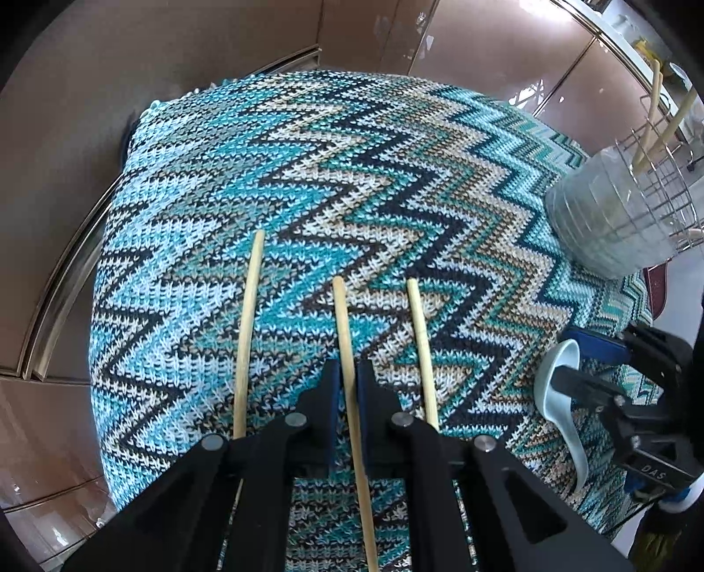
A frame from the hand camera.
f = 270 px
1. Give me the range from the camera to the zigzag knit cloth at pixel (307, 175). Report lengths in cm. Format: JSON
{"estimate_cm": 14.6}
2. Give the depth of the point at (545, 387) relative to the camera. Report lengths in cm. Format: JSON
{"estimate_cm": 12.1}
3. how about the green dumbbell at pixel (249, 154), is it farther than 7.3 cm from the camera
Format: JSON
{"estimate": null}
4. What's the camera's distance to the point at (170, 220), in cm? Format: JSON
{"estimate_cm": 12.5}
